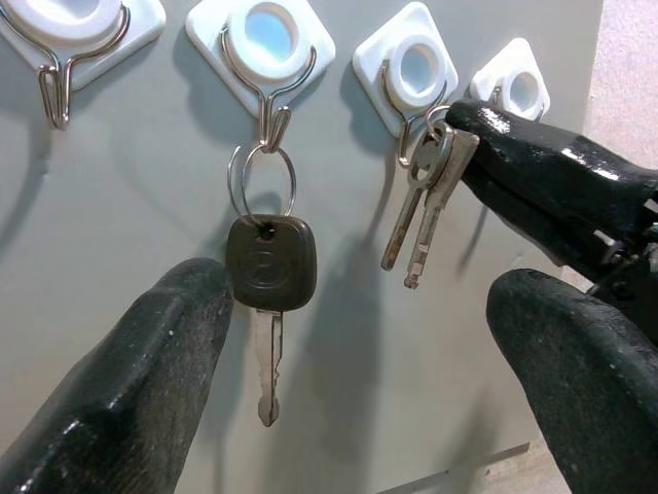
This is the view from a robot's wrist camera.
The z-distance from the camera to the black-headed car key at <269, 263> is 142 mm.
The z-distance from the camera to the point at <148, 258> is 135 mm.
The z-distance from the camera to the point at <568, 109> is 227 mm.
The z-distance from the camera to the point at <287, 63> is 144 mm.
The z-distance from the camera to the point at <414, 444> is 204 mm.
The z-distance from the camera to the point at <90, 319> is 131 mm.
